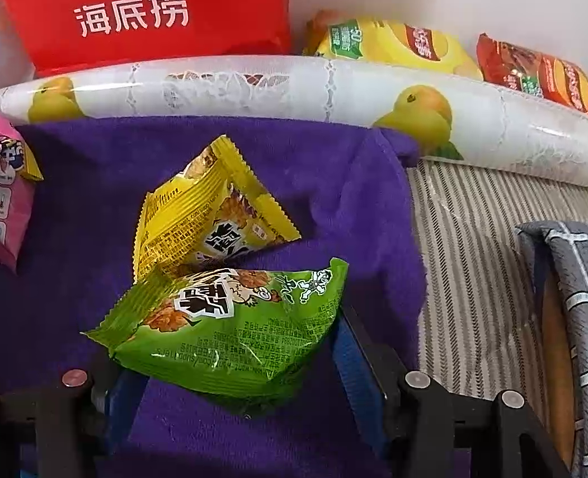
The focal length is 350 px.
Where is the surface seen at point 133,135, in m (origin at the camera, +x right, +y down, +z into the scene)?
(-0.103, -0.067, 0.198)

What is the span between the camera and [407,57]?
24.1 centimetres

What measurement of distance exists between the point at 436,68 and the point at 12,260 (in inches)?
13.31

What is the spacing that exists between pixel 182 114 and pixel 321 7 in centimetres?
20.2

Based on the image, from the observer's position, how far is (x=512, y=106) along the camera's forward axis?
7.58 inches

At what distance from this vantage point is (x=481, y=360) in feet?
0.531

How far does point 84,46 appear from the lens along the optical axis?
202 millimetres

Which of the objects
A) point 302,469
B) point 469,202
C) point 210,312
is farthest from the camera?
point 469,202

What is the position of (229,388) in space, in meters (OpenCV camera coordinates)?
(-0.016, 0.040, 0.085)

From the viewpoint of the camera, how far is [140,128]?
197 mm

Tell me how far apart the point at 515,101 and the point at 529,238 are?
0.095 metres

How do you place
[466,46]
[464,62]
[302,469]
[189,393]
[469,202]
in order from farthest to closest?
[466,46] → [464,62] → [469,202] → [189,393] → [302,469]

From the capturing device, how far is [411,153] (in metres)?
0.194

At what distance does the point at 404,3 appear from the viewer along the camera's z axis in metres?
0.276

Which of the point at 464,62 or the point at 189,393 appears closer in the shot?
the point at 189,393

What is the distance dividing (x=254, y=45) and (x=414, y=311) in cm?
19.6

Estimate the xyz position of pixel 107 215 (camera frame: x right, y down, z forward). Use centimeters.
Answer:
(-11.5, -1.4, 19.0)

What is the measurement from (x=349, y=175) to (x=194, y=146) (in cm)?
9.6

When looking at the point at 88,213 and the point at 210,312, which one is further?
the point at 88,213

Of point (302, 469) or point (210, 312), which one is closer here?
point (210, 312)

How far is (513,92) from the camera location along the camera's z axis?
0.196m

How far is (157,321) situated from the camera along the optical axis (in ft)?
0.274
